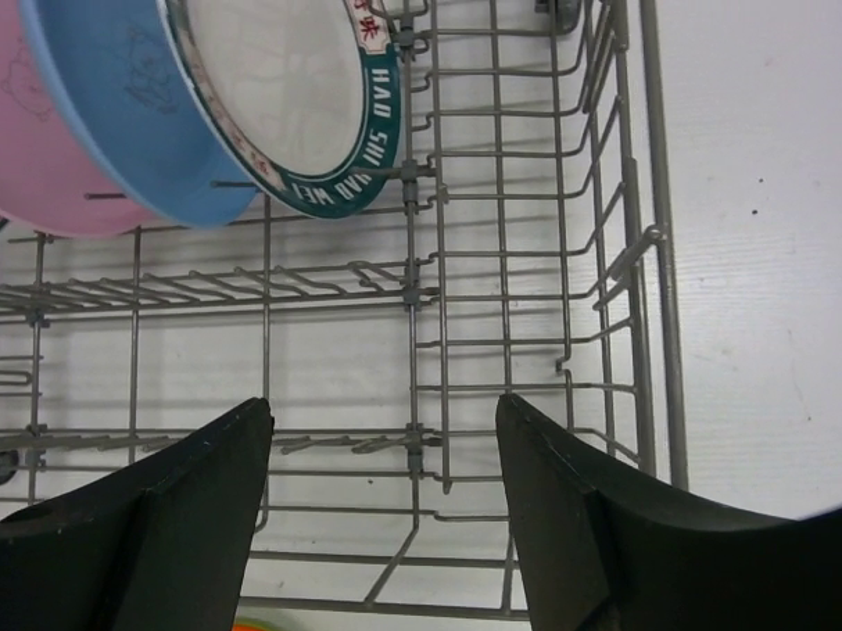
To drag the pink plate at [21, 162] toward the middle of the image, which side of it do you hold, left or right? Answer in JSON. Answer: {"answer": "right"}
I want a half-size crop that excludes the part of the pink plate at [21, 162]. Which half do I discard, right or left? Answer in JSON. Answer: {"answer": "left"}
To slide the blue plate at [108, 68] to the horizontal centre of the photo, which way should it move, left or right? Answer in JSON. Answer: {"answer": "right"}
